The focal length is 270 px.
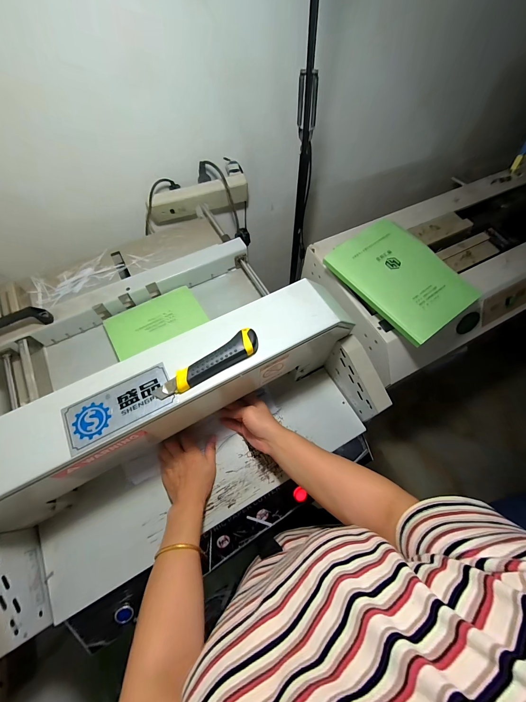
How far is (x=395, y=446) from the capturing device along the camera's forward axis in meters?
1.38

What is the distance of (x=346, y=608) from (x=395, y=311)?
52.5cm

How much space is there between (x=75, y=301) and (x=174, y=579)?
563mm

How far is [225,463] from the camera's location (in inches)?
20.30

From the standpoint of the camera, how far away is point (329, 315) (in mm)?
438

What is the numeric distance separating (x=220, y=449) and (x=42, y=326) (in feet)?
1.49

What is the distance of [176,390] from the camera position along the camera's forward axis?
0.37 metres

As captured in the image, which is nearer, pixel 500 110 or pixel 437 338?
pixel 437 338

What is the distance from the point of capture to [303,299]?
0.45 metres

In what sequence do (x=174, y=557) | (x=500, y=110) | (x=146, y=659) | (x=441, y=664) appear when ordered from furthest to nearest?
(x=500, y=110) → (x=174, y=557) → (x=146, y=659) → (x=441, y=664)

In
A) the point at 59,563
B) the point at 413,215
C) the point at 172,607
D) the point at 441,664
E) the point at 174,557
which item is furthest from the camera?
the point at 413,215

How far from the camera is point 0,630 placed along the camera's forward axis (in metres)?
0.35

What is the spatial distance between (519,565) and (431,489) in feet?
4.85

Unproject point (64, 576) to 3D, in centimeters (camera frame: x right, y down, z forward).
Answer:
(-32.7, 37.1, 44.6)

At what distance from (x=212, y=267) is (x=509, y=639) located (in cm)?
69.9

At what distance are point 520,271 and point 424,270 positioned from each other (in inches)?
14.06

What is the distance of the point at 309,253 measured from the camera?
2.511 ft

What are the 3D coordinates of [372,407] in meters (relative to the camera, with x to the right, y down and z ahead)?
(0.206, 0.105, 0.507)

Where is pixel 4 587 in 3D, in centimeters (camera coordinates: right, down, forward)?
(-35.9, 32.8, 37.6)

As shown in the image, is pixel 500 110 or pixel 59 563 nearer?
pixel 59 563

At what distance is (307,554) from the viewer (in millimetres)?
278

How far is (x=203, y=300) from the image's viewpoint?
68.4cm

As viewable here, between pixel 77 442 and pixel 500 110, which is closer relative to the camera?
pixel 77 442
